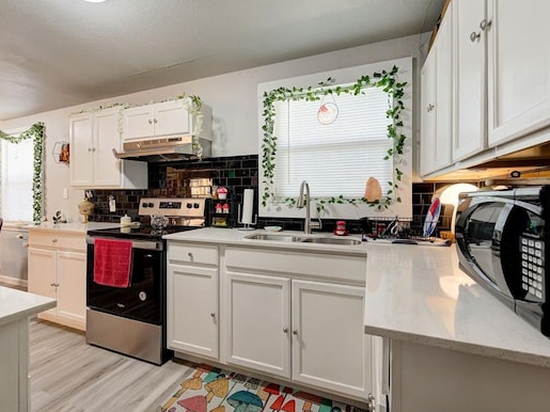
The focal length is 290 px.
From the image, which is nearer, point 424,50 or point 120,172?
point 424,50

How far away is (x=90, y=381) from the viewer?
6.34ft

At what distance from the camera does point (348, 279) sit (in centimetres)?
176

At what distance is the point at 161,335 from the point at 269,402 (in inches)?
35.6

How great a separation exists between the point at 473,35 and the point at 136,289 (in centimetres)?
248

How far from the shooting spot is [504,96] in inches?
36.6

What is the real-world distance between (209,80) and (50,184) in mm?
2696

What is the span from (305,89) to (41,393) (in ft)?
9.35

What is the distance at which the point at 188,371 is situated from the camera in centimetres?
211

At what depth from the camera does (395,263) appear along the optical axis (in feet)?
4.63

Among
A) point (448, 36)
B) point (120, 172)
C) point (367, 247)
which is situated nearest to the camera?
point (448, 36)

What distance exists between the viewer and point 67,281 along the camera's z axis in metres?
2.61

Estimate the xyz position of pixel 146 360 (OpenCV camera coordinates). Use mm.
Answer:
(-990, 1181, 2201)

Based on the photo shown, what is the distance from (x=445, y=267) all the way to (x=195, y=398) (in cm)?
162

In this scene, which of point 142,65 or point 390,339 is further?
point 142,65

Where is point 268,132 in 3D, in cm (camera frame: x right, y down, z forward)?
(-7, -64, 255)

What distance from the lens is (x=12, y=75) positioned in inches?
101

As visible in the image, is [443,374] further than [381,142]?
No

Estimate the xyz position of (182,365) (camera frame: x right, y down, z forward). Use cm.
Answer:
(-71, 120, 219)

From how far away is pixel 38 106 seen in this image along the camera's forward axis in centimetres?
347

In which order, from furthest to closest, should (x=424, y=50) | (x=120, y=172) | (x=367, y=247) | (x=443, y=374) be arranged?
(x=120, y=172), (x=424, y=50), (x=367, y=247), (x=443, y=374)

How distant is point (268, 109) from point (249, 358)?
194 centimetres

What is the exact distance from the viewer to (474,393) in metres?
0.73
